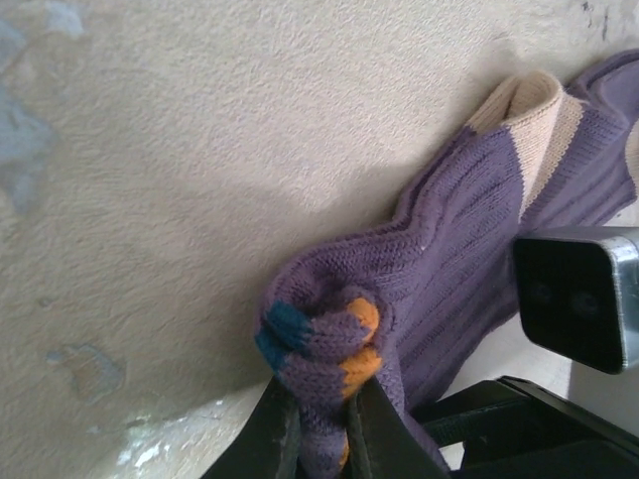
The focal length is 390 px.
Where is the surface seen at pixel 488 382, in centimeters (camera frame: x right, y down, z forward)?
(6.8, 5.7, 15.8)

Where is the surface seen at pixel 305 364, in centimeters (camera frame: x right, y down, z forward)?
(-0.3, 2.4, 7.5)

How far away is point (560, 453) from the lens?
0.11 metres

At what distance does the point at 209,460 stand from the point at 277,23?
100mm

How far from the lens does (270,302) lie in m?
0.08

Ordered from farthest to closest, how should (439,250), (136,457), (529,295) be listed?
1. (529,295)
2. (439,250)
3. (136,457)

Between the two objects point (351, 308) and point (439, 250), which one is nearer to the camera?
point (351, 308)

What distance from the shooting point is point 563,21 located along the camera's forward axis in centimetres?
14.4

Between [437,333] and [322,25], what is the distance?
9.7 centimetres

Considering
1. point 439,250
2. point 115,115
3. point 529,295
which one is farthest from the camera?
point 529,295

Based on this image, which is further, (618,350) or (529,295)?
(529,295)

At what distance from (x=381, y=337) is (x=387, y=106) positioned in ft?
0.19

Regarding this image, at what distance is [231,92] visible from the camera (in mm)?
73

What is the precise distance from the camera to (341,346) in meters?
0.08

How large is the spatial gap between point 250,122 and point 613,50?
19.4 centimetres

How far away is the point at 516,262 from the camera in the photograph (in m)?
0.14

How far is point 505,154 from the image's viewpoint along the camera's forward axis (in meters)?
0.12

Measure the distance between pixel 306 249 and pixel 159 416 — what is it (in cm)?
4.8

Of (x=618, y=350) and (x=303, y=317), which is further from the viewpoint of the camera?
(x=618, y=350)

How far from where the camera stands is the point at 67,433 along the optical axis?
0.234 feet

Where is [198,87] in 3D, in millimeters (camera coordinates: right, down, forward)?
(-21, -27, 68)

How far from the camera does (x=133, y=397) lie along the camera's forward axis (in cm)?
7.8

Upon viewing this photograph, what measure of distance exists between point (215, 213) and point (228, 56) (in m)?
0.03
